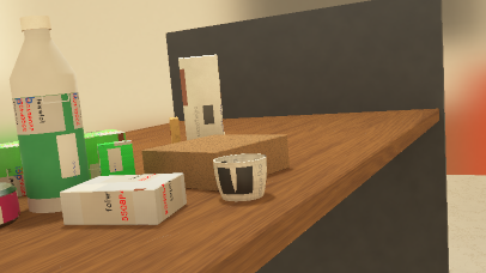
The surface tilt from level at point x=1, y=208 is 90 degrees.
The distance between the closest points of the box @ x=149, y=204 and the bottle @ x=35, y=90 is 2 centimeters.
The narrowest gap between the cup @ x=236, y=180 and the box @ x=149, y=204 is 3 centimeters.
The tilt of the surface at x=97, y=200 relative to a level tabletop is 90 degrees.
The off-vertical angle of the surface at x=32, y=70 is 27 degrees.
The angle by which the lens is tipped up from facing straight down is 83 degrees.
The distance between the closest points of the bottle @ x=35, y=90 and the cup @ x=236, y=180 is 14 centimeters.
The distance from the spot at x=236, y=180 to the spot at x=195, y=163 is 9 centimeters.
